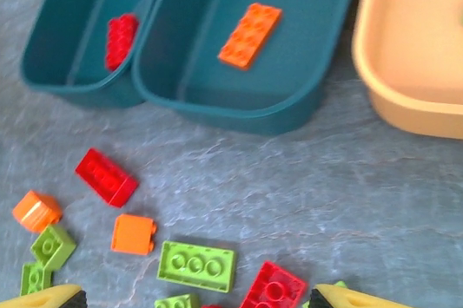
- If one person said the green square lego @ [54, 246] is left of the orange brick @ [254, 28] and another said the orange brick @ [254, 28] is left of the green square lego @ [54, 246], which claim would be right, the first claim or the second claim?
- The first claim.
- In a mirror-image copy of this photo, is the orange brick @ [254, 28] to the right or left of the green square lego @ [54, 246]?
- Left.
